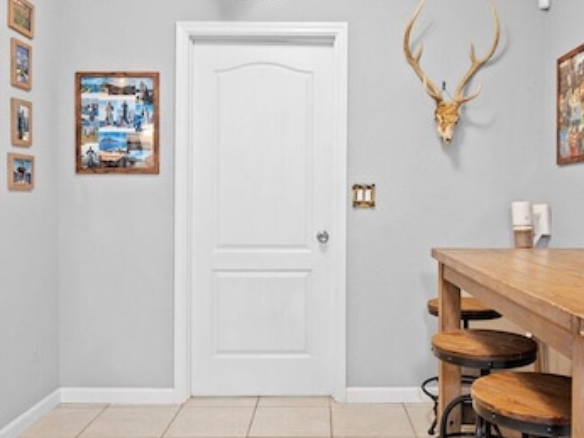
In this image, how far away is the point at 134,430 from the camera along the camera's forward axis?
307 centimetres

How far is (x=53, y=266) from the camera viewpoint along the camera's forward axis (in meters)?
3.36

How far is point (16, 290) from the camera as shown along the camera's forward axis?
296cm

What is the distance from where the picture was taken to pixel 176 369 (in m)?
3.43

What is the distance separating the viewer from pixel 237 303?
3495 mm

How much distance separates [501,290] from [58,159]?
2631mm

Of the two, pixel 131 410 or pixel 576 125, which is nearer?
pixel 576 125

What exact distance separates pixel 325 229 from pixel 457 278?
114cm

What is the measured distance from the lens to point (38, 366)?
3222 mm

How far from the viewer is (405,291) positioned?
11.1 ft

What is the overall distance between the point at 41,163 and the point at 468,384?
256 centimetres

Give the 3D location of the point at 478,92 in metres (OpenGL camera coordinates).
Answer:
(1.05, 0.71, -3.22)

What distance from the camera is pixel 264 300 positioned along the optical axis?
348 centimetres

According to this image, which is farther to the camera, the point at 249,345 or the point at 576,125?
the point at 249,345

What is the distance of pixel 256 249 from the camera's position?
3.47 meters

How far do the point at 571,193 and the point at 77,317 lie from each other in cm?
277

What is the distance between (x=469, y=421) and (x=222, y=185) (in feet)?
6.07

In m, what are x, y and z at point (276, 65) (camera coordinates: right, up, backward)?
(-0.08, 0.90, -3.40)

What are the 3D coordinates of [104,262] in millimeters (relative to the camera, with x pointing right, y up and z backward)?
(-1054, -244, -3425)

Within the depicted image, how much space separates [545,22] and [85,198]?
2.81 meters

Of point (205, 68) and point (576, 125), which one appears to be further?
point (205, 68)
